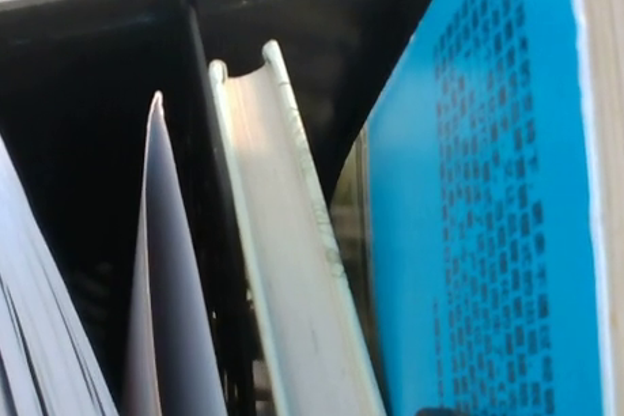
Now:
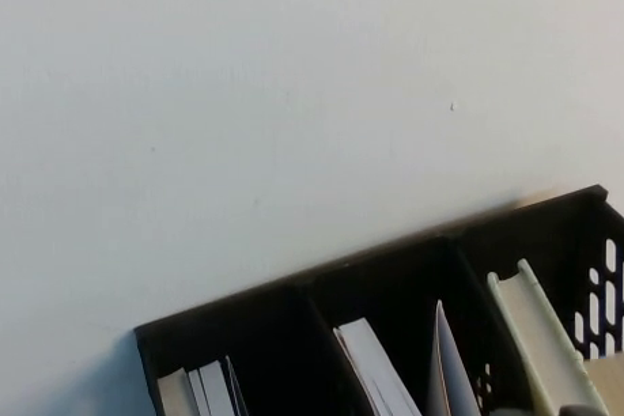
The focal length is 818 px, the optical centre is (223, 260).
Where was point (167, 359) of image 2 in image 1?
out of view
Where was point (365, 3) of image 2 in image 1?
out of view
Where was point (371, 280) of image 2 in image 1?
[29, 54]
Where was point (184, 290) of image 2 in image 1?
out of view
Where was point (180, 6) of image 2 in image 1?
out of view
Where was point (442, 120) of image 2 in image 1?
out of view
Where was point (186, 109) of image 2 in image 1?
out of view
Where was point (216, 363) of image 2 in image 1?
out of view
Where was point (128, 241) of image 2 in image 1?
out of view
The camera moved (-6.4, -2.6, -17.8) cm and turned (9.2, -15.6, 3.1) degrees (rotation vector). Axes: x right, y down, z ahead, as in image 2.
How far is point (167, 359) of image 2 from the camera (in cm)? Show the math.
In image 1: out of view, so can't triangulate
Depth by eye ≈ 38.1 cm
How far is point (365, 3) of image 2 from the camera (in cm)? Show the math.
In image 1: out of view, so can't triangulate
Depth by eye ≈ 30.6 cm
